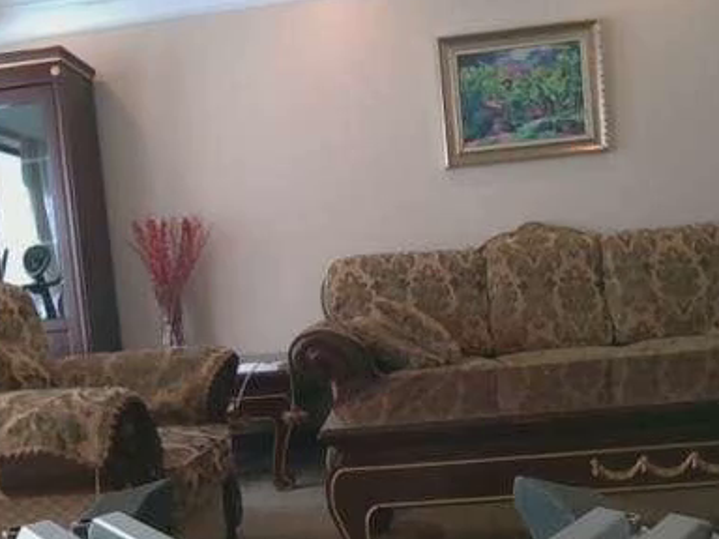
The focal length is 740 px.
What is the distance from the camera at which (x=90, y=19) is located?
3700mm

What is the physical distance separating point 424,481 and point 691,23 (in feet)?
9.459

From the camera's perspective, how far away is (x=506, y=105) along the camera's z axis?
11.835ft

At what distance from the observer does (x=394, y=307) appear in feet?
9.474

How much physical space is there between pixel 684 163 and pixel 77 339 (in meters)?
2.932

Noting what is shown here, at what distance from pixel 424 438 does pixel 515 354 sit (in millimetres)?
1682

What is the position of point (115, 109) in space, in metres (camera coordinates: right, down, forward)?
(-1.236, -0.805, 3.691)

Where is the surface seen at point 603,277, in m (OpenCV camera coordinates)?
(1.066, 0.042, 3.311)

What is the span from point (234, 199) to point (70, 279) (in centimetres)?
88.9

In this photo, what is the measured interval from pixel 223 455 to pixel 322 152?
200.5 cm

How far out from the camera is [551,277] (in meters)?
3.304

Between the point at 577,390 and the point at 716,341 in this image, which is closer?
the point at 577,390

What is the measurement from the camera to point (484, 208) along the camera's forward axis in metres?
3.615

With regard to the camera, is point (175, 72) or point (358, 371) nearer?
point (358, 371)

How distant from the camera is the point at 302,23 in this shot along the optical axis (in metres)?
3.660

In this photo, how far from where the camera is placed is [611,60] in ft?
11.803

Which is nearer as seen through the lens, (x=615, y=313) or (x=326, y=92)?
(x=615, y=313)

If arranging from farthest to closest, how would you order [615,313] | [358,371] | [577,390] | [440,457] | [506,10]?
[506,10], [615,313], [358,371], [577,390], [440,457]

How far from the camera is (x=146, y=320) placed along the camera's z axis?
3.675 m

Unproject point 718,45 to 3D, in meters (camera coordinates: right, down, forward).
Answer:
(1.645, -1.025, 3.577)

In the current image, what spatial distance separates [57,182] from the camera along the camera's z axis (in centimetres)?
329.4

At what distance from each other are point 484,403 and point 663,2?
2.632 metres

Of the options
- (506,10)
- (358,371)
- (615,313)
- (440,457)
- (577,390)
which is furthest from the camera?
(506,10)
